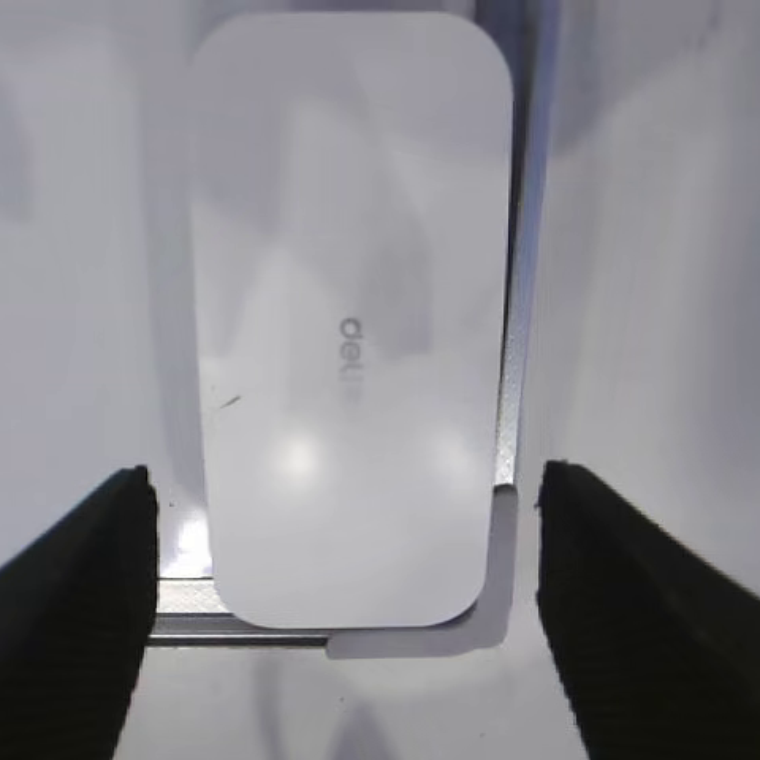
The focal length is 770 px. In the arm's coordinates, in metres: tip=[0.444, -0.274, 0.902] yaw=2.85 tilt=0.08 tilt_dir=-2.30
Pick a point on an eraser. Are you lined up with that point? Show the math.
Eraser: at (347, 315)
Spot straight below the gripper: (335, 410)
Error right in the picture: about 0.002 m
Error up in the picture: about 0.020 m
Picture right, in the arm's axes = (cos(yaw), sin(yaw)) = (cos(2.85), sin(2.85)) = (-0.958, 0.287)
Picture up, in the arm's axes = (-sin(yaw), cos(yaw)) = (-0.287, -0.958)
Move = error right * picture right + error up * picture up = 0.002 * (-0.958, 0.287) + 0.020 * (-0.287, -0.958) = (-0.008, -0.019) m
Goal = tip + move = (0.444, -0.274) + (-0.008, -0.019) = (0.436, -0.293) m
Distance to move = sqrt((-0.008)^2 + (-0.019)^2) = 0.021 m
Lined up (within 0.02 m)? 0.021 >= 0.02, so no
